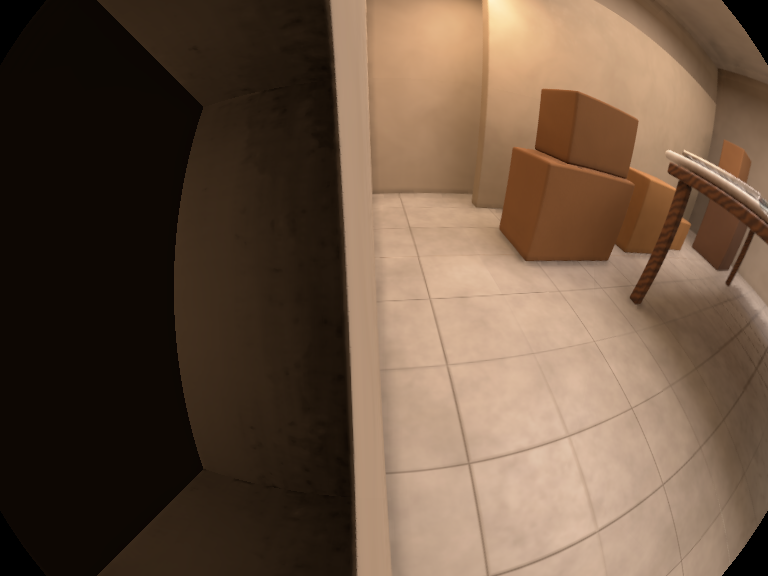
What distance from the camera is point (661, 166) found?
1.34 meters

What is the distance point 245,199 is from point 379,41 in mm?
1892

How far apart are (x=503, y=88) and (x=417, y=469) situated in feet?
6.12

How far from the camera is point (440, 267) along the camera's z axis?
1.15m

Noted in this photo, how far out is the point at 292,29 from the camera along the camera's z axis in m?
0.14

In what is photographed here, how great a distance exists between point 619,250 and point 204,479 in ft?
6.92

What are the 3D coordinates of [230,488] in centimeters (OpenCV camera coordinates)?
(-6.1, 7.9, 7.2)

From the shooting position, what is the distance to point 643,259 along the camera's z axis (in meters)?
1.24

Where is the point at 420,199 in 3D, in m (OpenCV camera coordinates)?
(0.259, -0.627, 1.813)

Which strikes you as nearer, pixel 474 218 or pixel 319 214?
pixel 319 214

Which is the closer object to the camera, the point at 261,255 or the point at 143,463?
the point at 143,463

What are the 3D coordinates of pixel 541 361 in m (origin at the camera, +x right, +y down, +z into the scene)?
(0.506, 0.236, 0.735)

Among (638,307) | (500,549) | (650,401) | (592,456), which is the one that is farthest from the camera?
(638,307)

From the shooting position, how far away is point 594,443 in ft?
1.61

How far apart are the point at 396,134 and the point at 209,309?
1.89m

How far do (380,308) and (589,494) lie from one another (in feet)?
2.94

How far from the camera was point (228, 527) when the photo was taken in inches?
2.38

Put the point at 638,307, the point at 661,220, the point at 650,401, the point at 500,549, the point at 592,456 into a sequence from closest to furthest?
the point at 500,549
the point at 592,456
the point at 650,401
the point at 638,307
the point at 661,220

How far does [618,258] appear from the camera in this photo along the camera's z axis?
1231mm

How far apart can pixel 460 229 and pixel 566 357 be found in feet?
3.02

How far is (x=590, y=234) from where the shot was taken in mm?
1079

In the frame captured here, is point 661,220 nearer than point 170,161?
No

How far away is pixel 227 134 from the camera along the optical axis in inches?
3.50
